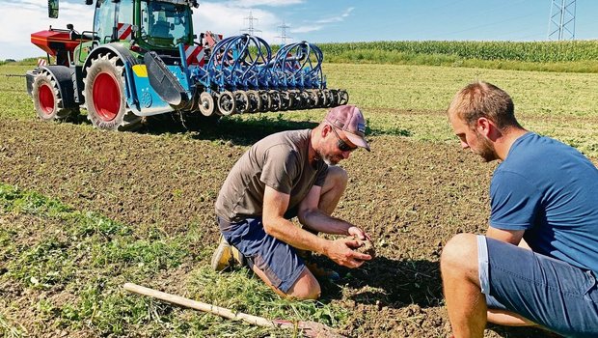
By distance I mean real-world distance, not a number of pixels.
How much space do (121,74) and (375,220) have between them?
531 centimetres

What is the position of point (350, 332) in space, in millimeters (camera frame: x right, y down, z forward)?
(289, 917, 3066)

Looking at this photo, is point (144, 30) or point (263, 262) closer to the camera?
point (263, 262)

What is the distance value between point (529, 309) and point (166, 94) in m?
6.33

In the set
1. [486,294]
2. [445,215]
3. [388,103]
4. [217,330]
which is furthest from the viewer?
[388,103]

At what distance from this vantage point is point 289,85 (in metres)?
8.69

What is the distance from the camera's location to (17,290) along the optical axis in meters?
3.44

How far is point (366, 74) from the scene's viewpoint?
26.7 meters

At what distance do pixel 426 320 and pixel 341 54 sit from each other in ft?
111

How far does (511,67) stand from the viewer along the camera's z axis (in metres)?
31.5

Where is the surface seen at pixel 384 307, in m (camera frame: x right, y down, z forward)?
(0.52, 0.84, 3.33)

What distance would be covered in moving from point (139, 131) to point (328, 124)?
6.51m

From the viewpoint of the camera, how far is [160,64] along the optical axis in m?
7.84

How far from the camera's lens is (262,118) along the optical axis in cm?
1073

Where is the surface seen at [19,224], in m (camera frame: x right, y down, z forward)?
(-2.24, 0.45, 4.39)

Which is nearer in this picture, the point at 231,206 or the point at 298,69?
the point at 231,206

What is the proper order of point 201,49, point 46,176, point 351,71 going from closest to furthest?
point 46,176
point 201,49
point 351,71

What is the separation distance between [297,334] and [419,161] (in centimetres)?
455

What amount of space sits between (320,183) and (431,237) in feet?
4.15

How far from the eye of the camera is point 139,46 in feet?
28.4

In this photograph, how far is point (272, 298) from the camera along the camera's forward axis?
338 centimetres

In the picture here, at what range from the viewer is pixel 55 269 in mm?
3656

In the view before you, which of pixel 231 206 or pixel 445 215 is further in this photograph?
pixel 445 215
